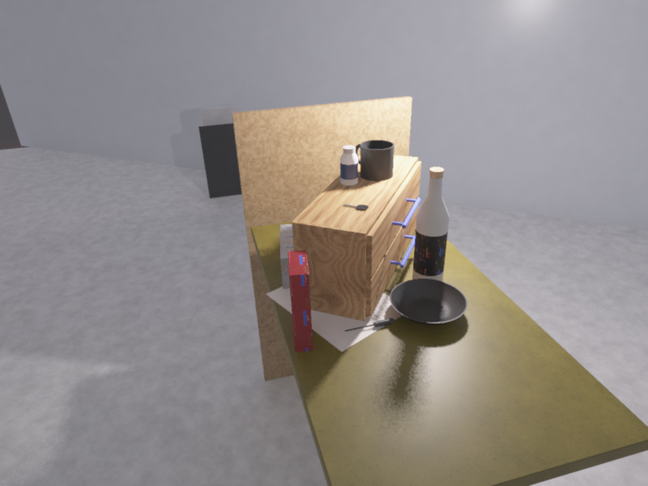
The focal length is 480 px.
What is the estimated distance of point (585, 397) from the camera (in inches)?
34.30

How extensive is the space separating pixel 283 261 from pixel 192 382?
3.277 feet

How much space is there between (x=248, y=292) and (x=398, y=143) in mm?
1234

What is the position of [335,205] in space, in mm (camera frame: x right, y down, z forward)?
(27, -87, 1106)

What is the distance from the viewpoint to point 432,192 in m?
1.09

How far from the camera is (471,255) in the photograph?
2721mm

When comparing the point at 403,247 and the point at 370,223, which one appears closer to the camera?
the point at 370,223

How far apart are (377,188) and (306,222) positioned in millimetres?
249

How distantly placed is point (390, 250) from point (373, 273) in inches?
5.30

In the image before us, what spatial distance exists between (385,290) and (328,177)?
0.53 metres

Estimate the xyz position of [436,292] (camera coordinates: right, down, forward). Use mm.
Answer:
(272, 120, 1150)

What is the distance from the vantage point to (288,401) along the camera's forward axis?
1812mm

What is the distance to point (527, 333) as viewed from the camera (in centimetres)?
103.2

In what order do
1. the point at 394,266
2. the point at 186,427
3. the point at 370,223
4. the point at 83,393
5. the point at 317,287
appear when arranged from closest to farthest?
the point at 370,223
the point at 317,287
the point at 394,266
the point at 186,427
the point at 83,393

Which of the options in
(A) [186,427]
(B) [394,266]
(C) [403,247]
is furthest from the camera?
(A) [186,427]

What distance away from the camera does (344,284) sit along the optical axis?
105.7 centimetres

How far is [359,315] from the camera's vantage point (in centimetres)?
108.1

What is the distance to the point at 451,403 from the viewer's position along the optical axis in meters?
0.87

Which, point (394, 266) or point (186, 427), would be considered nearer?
point (394, 266)

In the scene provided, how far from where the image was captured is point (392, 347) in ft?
3.29

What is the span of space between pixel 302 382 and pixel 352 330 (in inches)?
7.11

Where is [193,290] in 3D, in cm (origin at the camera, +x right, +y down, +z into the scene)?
(-67.9, 24.7, 249.6)
